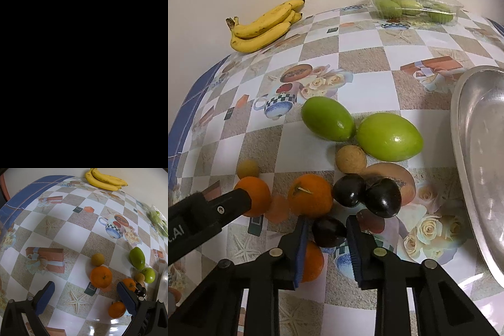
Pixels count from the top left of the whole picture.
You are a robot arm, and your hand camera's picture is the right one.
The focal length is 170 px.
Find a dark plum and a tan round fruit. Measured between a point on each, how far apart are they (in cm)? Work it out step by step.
Dark plum: pixel (329, 231), depth ~ 11.9 cm
Tan round fruit: pixel (351, 159), depth ~ 12.8 cm
Gap across the image ~ 5.5 cm
Depth gap = 12.8 - 11.9 = 0.9 cm
Straight-line distance = sqrt(gap across the image**2 + depth gap**2) = sqrt(5.5**2 + 0.9**2) = 5.6 cm
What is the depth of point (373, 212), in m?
0.12
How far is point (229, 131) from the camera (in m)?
0.23
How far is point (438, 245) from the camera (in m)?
0.10
